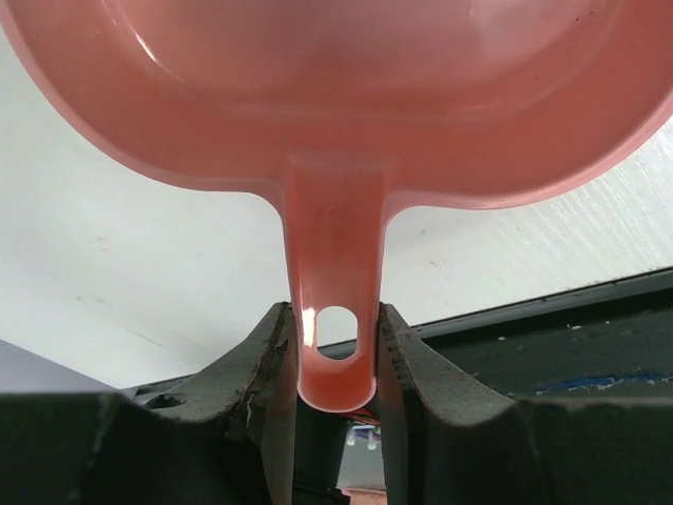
Question: distance from camera to the pink dustpan at pixel <357, 95>?
[A] 127 mm
[B] 551 mm
[C] 264 mm
Answer: [A] 127 mm

Question: Point <575, 63> or point <487, 293>, farther from camera?
[A] point <487, 293>
[B] point <575, 63>
Answer: [A] point <487, 293>

Question: Am I right that point <297, 255> is closer to the camera than point <68, 386>, or not?
[A] No
[B] Yes
Answer: [B] Yes

Question: Depth of point <612, 266> minus depth of point <506, 65>?
[A] 61 mm
[B] 36 mm
Answer: [A] 61 mm

Question: At what distance from the camera does point <312, 230> appear?
[A] 119 mm
[B] 997 mm
[C] 491 mm
[D] 241 mm
Answer: [A] 119 mm

